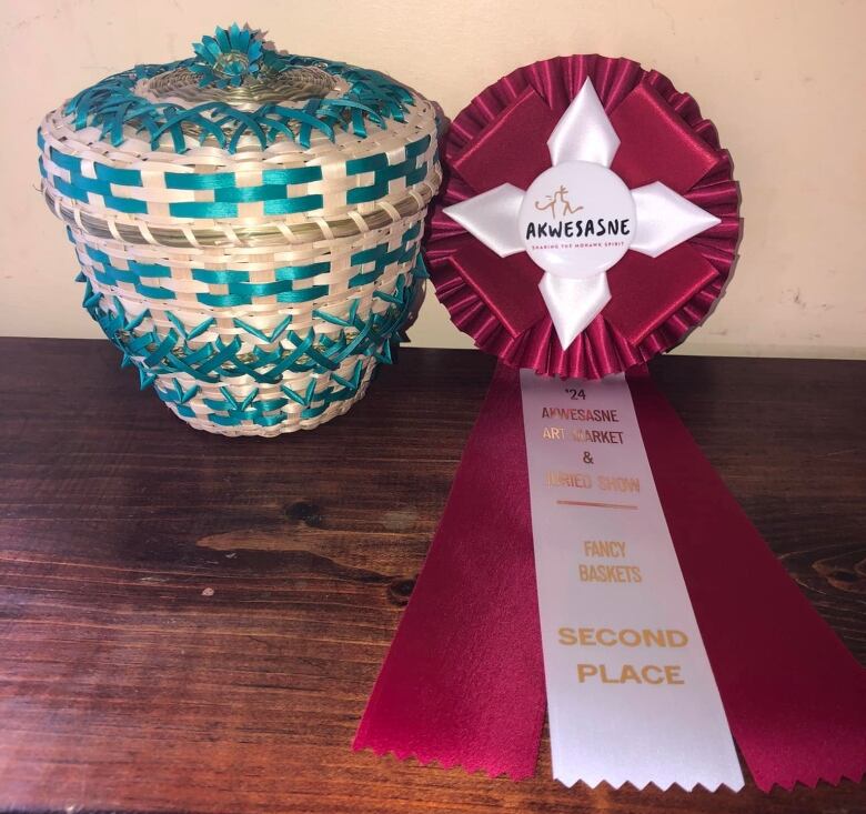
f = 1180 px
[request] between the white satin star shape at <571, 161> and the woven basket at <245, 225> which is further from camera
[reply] The white satin star shape is the more distant one.
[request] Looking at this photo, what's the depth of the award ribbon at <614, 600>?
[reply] Somewhere near 47.6 cm.
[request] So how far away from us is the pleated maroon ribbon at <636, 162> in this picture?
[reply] 56.7 cm from the camera.
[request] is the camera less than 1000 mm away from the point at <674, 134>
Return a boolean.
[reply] true
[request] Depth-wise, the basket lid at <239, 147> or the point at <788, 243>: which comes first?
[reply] The basket lid at <239, 147>, it seems.
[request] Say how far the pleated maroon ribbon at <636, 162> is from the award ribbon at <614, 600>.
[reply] It comes to 21.6 cm.
